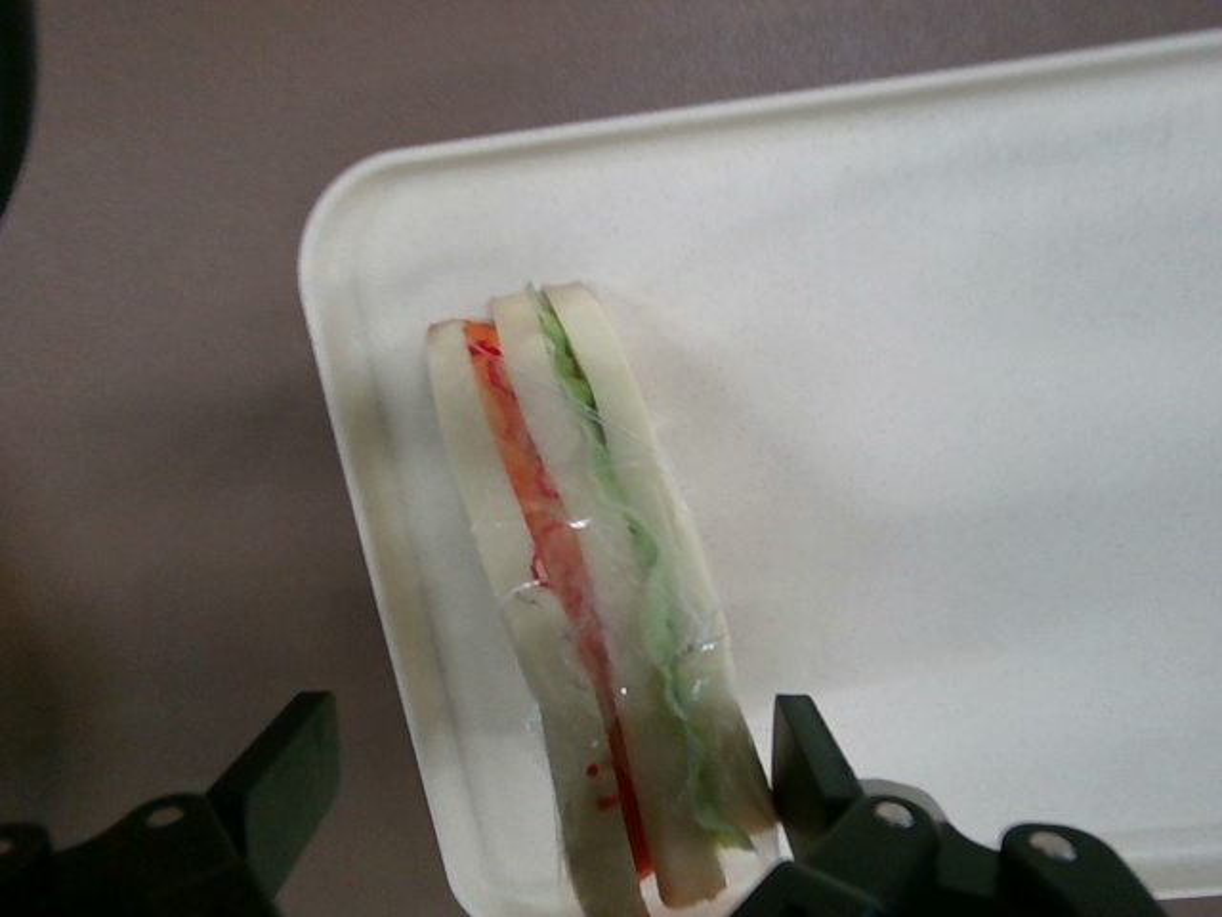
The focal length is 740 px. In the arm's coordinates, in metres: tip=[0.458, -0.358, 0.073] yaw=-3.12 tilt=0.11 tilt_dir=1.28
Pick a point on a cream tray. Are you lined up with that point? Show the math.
Cream tray: pixel (955, 383)
Where the gripper would land: (561, 705)
Offset right in the image ≈ 0.109 m
Offset up in the image ≈ 0.060 m
Image right, in the arm's axes = (cos(yaw), sin(yaw)) = (cos(-3.12), sin(-3.12)) = (-1.000, -0.022)
Image up, in the arm's axes = (-sin(yaw), cos(yaw)) = (0.022, -1.000)
Move = offset right × image right + offset up × image up = 0.109 × (-1.000, -0.022) + 0.060 × (0.022, -1.000) = (-0.108, -0.062) m
Goal = tip + move = (0.458, -0.358) + (-0.108, -0.062) = (0.350, -0.420) m
Length of the move = √((-0.108)² + (-0.062)²) = 0.125 m
Lined up (within 0.02 m)? 0.125 ≥ 0.02, so no
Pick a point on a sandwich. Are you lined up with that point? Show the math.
Sandwich: pixel (583, 612)
Where the gripper would land: (561, 705)
Offset right in the image ≈ 0.006 m
Offset up in the image ≈ 0.026 m
Image right, in the arm's axes = (cos(yaw), sin(yaw)) = (cos(-3.12), sin(-3.12)) = (-1.000, -0.022)
Image up, in the arm's axes = (-sin(yaw), cos(yaw)) = (0.022, -1.000)
Move = offset right × image right + offset up × image up = 0.006 × (-1.000, -0.022) + 0.026 × (0.022, -1.000) = (-0.005, -0.026) m
Goal = tip + move = (0.458, -0.358) + (-0.005, -0.026) = (0.453, -0.384) m
Length of the move = √((-0.005)² + (-0.026)²) = 0.026 m
Lined up (within 0.02 m)? 0.026 ≥ 0.02, so no
